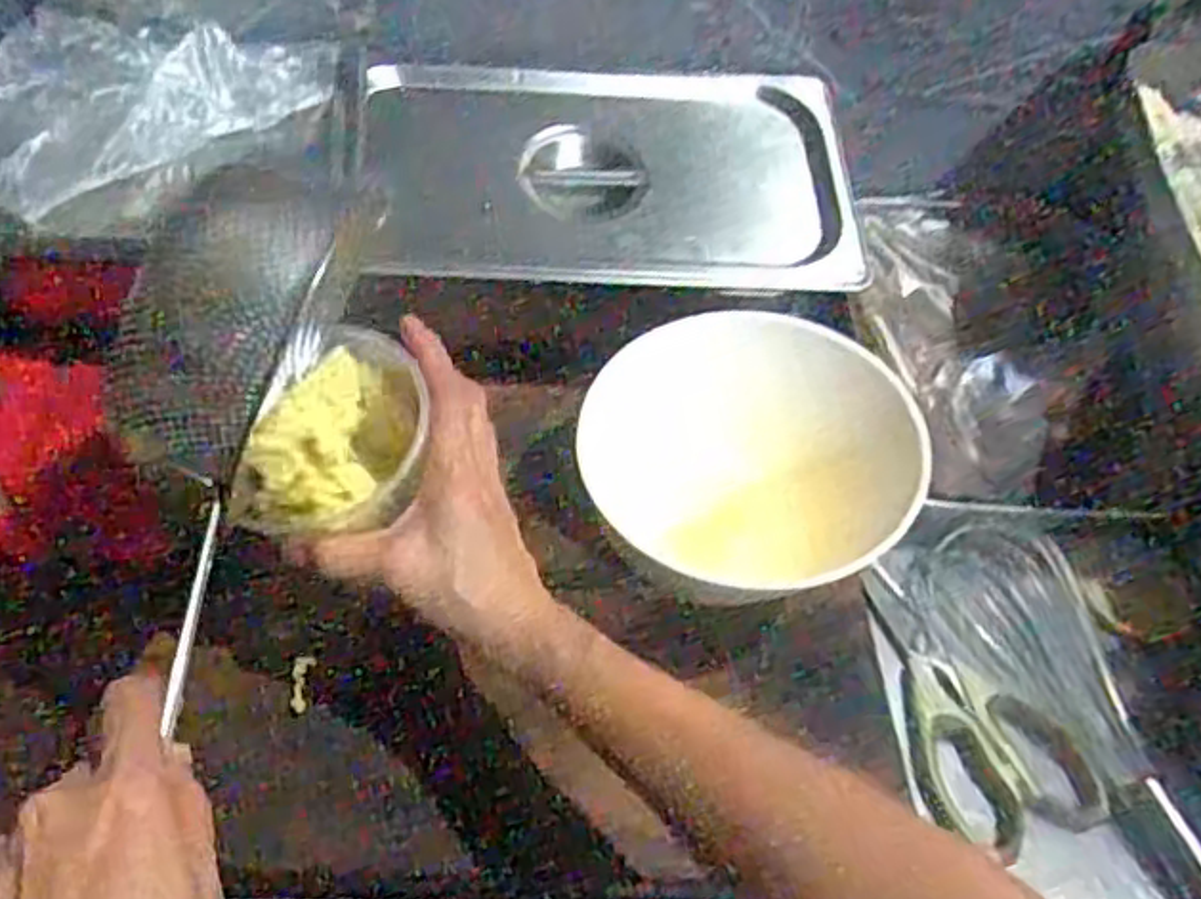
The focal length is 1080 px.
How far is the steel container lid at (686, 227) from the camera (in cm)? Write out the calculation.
Edges: (363, 163), (850, 179)
True span: about 29.4 cm
Span in the image = sqrt((850 - 363)^2 + (179 - 163)^2) = 487 px
Distance from the camera = focal length * true span / span in the image = 1080 * 29.4 / 487 = 65.2 cm
